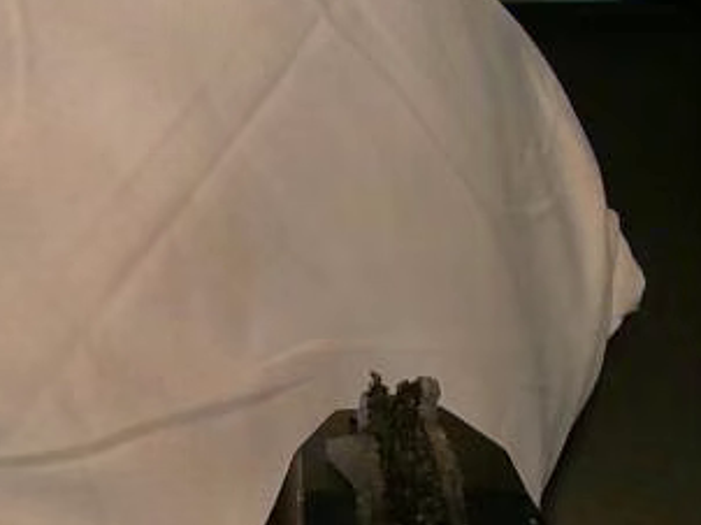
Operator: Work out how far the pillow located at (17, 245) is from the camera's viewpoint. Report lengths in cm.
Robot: 17.7 centimetres
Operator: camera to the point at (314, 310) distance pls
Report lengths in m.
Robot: 0.213 metres
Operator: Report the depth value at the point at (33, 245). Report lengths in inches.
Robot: 7.0 inches
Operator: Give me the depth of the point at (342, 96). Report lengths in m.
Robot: 0.232 metres
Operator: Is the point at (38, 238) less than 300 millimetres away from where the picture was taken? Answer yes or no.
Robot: Yes
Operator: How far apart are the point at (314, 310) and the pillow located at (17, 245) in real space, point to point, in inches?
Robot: 2.7 inches
